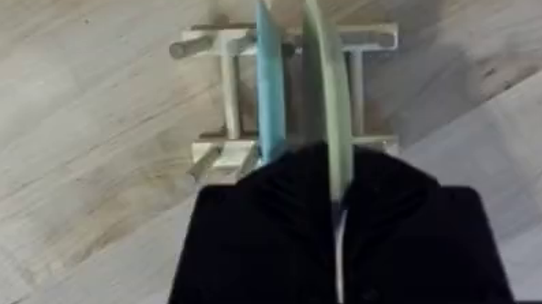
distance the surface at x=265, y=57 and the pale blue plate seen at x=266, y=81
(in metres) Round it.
0.01 m

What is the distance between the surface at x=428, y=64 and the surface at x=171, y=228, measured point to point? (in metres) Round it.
0.20 m

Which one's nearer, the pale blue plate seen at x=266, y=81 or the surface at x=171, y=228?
the pale blue plate seen at x=266, y=81

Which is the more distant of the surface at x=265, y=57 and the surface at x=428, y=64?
the surface at x=428, y=64

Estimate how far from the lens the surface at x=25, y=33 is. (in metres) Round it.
0.32 m

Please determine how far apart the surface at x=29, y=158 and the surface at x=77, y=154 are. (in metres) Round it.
0.03 m

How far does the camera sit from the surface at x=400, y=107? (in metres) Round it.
0.31 m

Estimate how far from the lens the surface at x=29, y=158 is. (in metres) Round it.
0.34 m

